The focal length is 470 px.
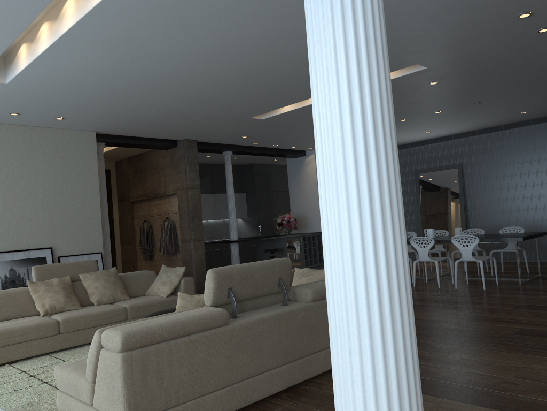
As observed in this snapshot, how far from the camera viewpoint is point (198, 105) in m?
6.81

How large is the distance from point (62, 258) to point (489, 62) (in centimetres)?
665

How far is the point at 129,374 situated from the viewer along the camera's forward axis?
2540 millimetres

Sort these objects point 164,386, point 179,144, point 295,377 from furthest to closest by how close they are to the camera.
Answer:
1. point 179,144
2. point 295,377
3. point 164,386

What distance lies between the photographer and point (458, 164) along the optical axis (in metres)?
11.1

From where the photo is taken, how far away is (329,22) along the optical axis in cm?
94

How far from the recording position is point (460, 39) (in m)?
4.99

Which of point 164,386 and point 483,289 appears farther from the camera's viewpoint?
point 483,289

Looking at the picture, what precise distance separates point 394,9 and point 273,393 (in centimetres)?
330

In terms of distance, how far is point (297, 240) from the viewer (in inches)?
443

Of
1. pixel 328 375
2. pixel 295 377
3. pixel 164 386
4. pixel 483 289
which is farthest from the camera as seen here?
pixel 483 289

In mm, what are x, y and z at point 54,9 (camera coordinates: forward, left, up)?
(4217, 1947, 1743)

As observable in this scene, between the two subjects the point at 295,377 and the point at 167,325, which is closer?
the point at 167,325

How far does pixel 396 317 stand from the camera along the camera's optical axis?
91cm

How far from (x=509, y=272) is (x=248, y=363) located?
23.3 feet

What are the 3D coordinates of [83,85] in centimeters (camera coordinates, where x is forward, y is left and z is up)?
(551, 221, 139)

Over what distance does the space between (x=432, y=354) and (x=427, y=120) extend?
20.4 feet

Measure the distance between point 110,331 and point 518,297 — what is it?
5.52 m

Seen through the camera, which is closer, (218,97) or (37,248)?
(218,97)

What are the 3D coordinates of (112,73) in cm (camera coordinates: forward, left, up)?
(519, 176, 144)

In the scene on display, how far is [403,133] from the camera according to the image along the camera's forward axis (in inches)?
414

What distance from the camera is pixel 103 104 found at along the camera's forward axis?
6340 mm

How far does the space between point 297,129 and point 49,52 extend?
17.3ft
